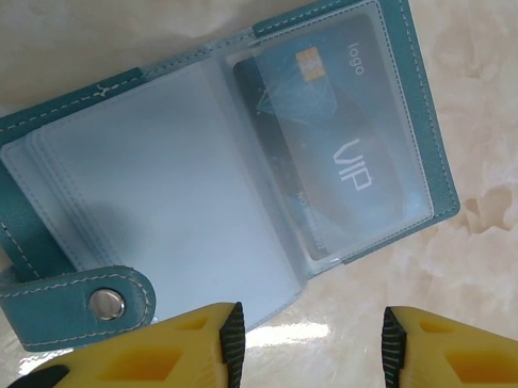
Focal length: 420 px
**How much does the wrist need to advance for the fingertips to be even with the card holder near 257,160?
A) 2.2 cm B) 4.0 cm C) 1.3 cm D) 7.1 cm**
D

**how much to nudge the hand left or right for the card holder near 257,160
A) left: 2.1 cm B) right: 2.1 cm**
A

